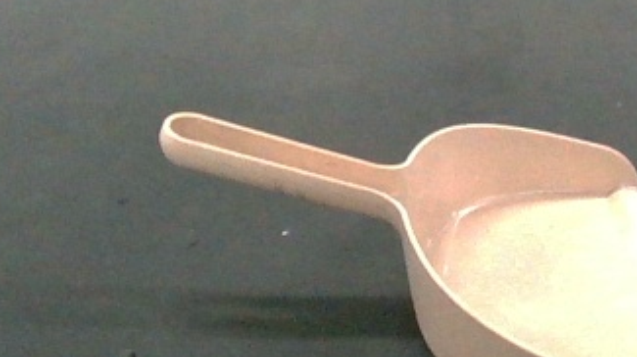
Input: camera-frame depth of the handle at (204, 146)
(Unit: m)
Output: Looks like 0.38 m.
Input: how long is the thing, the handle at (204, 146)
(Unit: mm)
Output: 122 mm end to end.
